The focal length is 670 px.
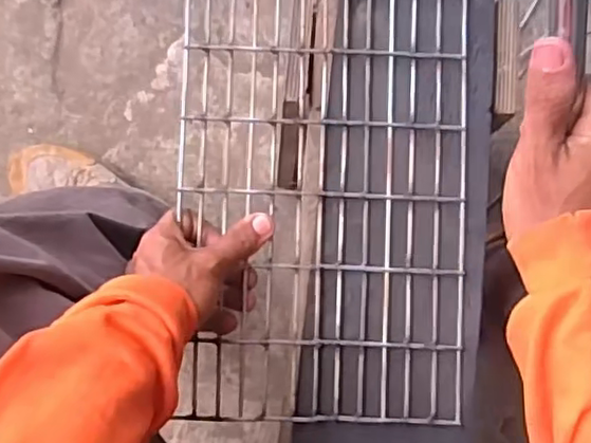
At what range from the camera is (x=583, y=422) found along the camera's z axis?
1.030 feet

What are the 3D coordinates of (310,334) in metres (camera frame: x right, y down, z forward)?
(0.011, 0.085, 0.508)

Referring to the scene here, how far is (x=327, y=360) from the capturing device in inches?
19.89

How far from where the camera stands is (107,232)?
55.3cm

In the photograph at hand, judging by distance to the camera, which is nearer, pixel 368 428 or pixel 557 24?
pixel 557 24

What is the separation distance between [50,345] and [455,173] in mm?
313

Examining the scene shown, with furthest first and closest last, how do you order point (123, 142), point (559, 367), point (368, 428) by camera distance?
point (123, 142) → point (368, 428) → point (559, 367)

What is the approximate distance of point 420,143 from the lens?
1.677 feet

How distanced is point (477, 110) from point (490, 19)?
0.07m

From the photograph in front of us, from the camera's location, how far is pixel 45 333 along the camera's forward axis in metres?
0.35

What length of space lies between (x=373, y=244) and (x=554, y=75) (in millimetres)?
203

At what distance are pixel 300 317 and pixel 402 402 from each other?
0.320 feet

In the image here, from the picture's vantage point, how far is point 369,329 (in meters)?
0.51

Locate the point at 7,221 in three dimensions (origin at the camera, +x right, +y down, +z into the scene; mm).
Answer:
(-202, 0, 470)

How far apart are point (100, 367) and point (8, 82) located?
0.58 m

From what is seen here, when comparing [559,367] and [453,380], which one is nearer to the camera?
[559,367]

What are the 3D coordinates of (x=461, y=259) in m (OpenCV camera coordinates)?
(0.126, 0.029, 0.509)

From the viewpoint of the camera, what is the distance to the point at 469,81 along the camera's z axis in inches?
20.18

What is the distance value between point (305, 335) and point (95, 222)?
0.636 ft

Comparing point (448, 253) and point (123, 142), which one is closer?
point (448, 253)

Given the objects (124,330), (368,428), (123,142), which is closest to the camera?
(124,330)

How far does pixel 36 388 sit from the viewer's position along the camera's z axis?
0.33 metres

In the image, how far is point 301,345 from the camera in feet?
1.67
